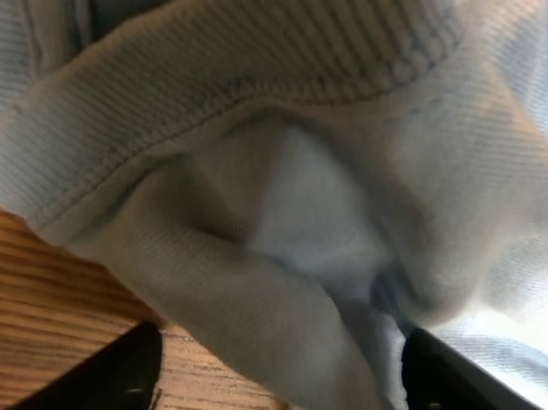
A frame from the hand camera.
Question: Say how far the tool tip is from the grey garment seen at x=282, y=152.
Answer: 52 mm.

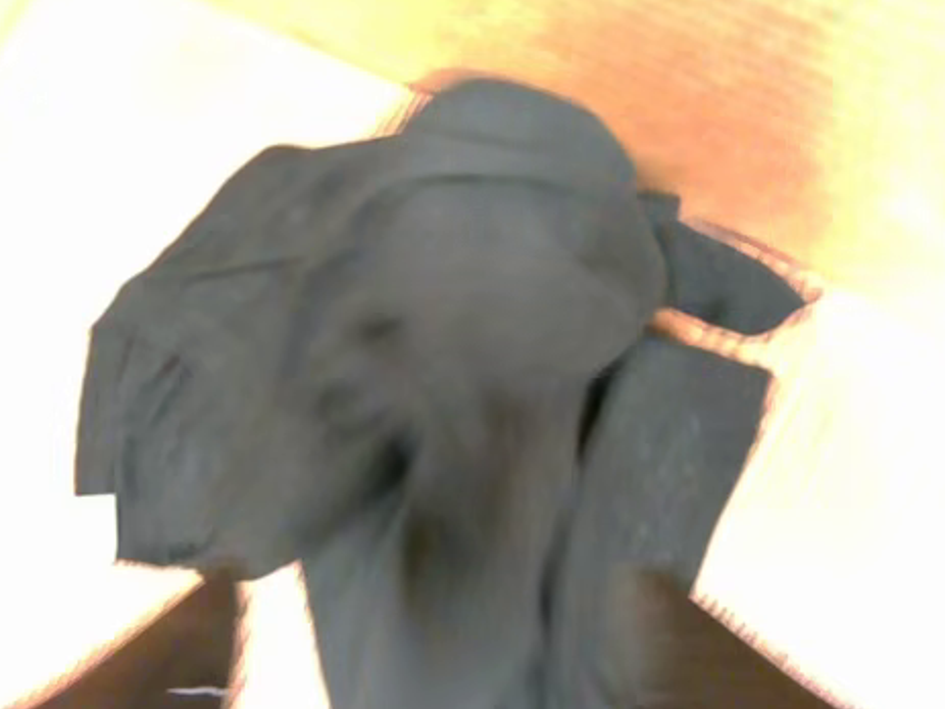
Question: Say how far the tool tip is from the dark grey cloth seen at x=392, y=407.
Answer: 202 mm.

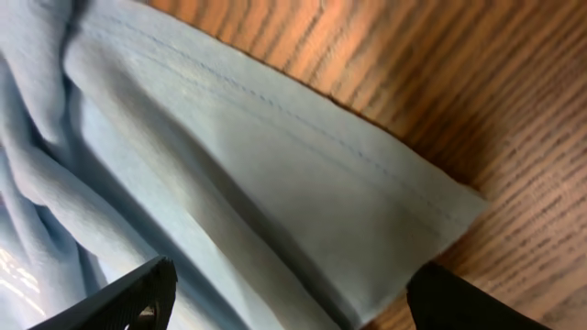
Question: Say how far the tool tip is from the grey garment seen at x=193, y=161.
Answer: 50 mm.

